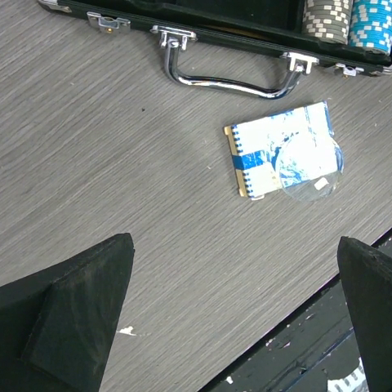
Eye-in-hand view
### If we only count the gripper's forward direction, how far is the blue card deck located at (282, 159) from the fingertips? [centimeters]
14.1 centimeters

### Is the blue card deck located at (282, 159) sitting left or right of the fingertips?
Right

